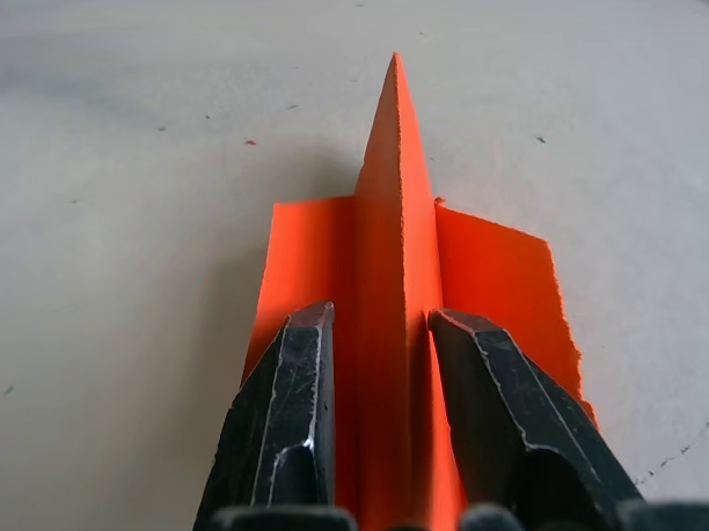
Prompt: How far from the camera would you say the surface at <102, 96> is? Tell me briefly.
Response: Looks like 19.8 cm.

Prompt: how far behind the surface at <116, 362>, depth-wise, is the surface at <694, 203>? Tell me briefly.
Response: About 3.2 cm further away.

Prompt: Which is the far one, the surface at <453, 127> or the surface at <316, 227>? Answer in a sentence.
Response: It's the surface at <453, 127>.

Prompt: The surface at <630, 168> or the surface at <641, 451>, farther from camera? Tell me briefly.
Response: The surface at <630, 168>.

